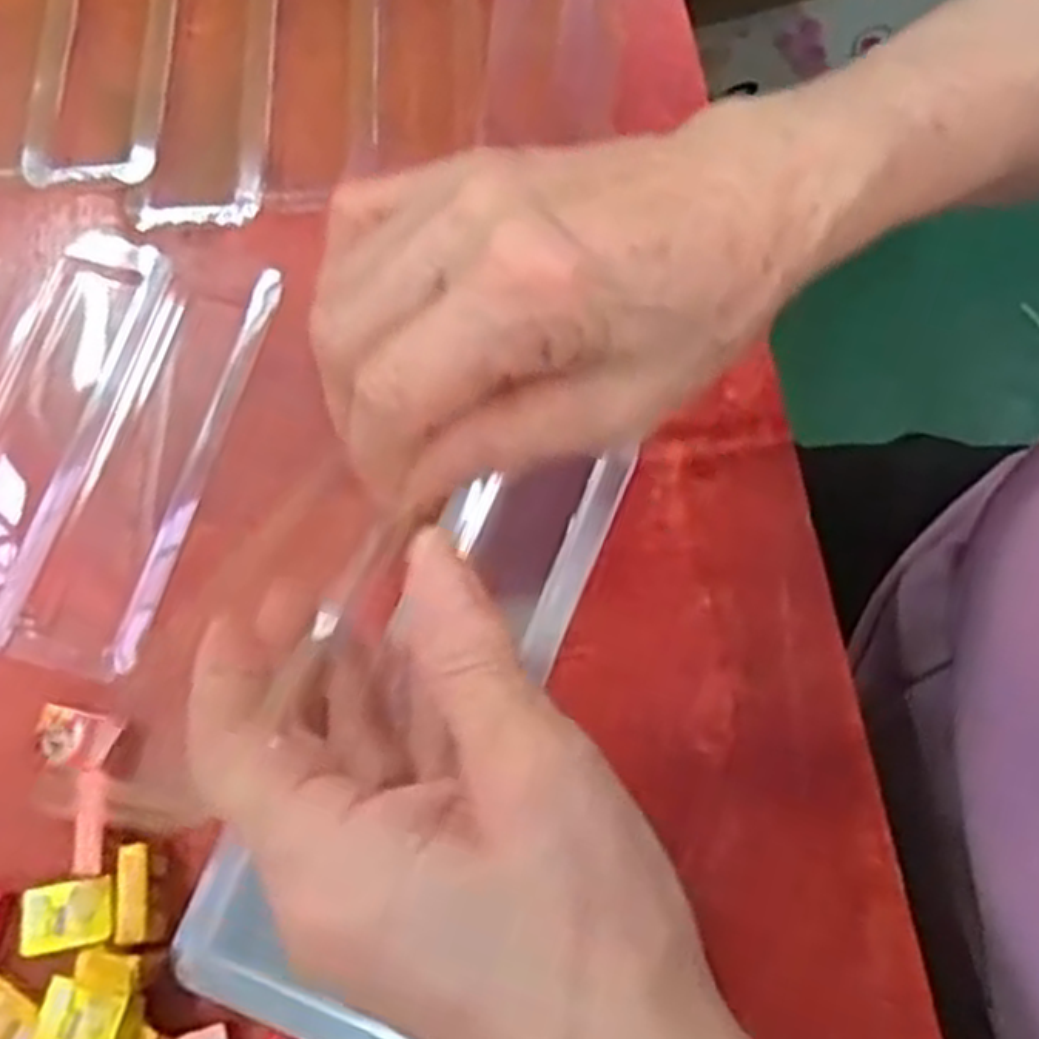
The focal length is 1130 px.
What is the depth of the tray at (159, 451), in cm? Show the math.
Endpoints: (268, 267), (77, 678)
True span ~ 14.6 cm
Span in the image = sqrt((268 - 77)**2 + (678 - 267)**2) = 453 px
Distance = focal length * true span / span in the image = 1130 * 14.6 / 453 = 36.4 cm
